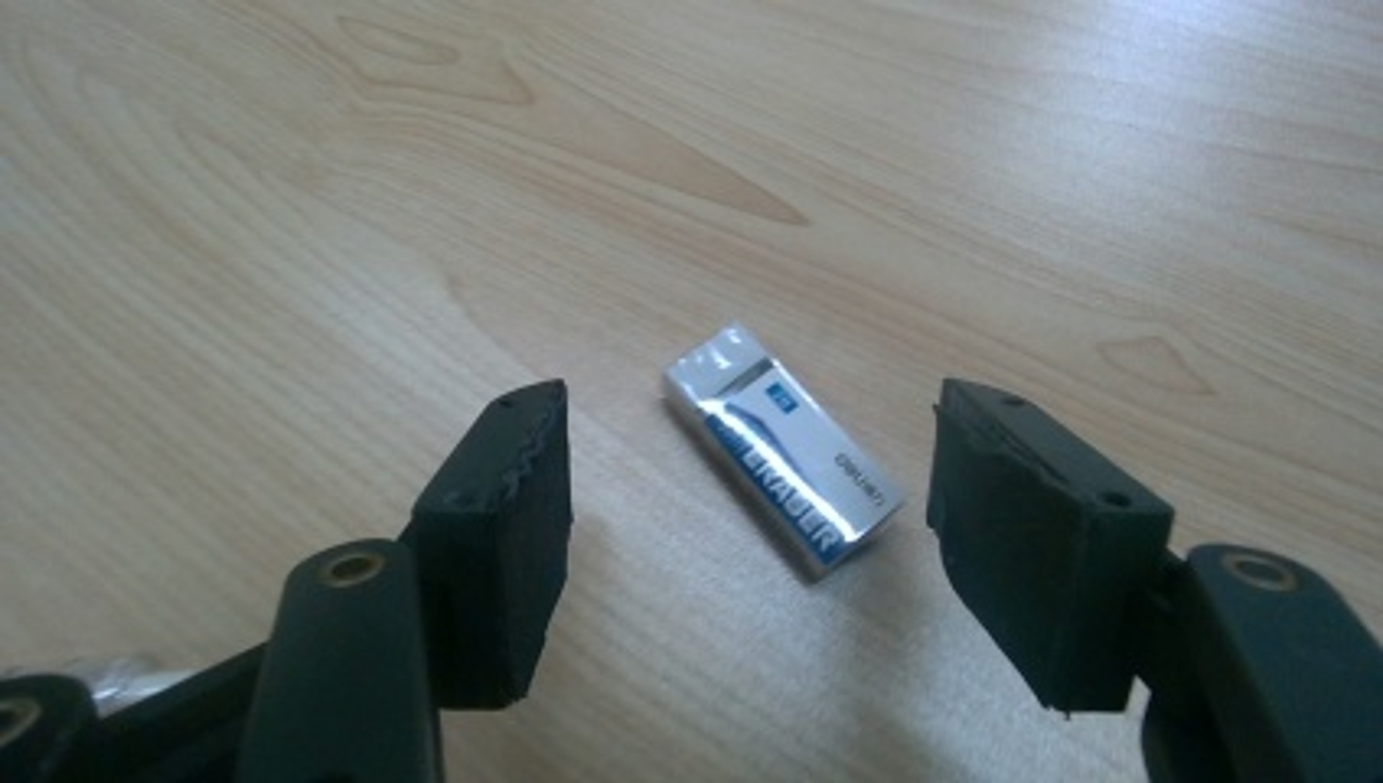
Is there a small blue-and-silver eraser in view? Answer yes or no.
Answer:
yes
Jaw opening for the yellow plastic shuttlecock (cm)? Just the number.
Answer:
not in frame
